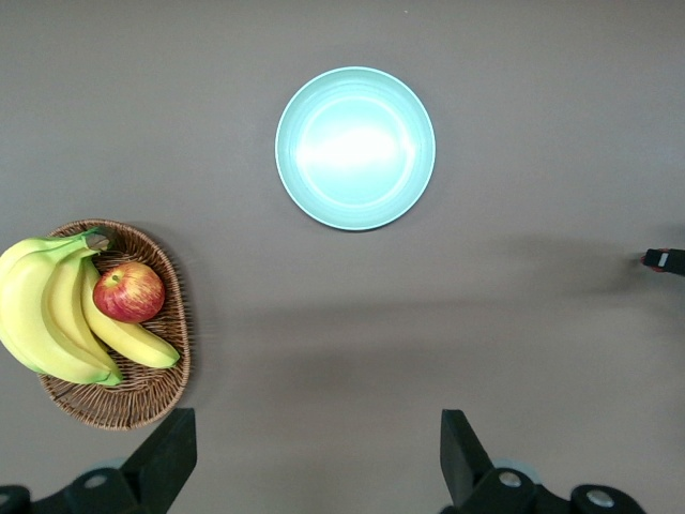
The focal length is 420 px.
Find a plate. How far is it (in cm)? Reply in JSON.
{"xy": [355, 138], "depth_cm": 52.4}
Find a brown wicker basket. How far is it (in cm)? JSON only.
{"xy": [148, 393], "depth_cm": 55.1}
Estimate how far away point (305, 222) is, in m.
0.542
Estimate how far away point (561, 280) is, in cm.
55.0
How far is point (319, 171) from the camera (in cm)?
52.7
